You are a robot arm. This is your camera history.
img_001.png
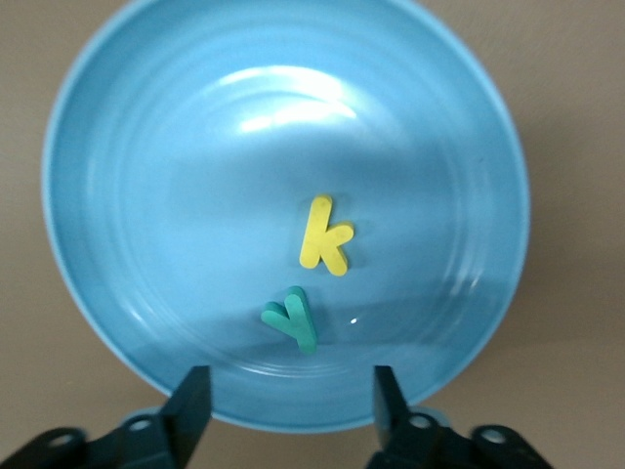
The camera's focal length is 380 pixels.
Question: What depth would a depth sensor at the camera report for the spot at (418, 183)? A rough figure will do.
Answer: 157 mm or so.

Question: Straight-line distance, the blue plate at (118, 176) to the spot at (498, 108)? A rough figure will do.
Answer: It comes to 156 mm.

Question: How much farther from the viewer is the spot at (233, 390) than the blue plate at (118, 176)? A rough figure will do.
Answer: The gap is 26 mm.

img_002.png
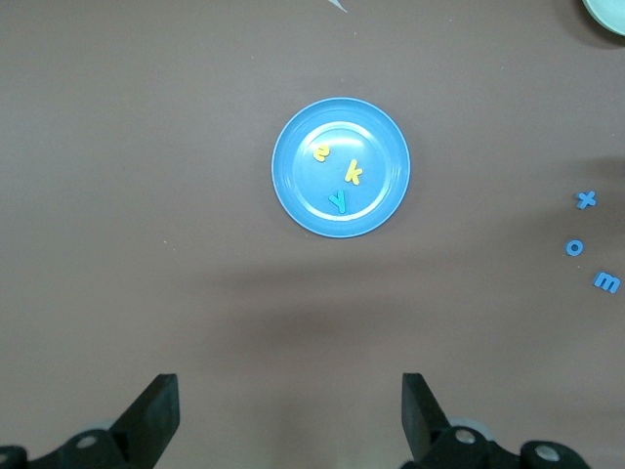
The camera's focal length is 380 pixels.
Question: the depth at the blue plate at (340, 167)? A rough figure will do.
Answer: 557 mm.

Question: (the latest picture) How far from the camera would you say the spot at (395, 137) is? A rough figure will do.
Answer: About 538 mm.

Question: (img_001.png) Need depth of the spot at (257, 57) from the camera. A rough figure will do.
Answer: 147 mm, roughly.

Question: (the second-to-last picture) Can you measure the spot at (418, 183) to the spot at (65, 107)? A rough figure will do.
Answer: approx 143 mm

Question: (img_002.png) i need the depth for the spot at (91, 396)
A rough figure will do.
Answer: Its depth is about 622 mm.

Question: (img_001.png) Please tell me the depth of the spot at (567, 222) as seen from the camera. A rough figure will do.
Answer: Approximately 165 mm.

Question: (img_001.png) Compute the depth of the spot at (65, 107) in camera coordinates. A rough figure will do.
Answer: It's about 146 mm away.

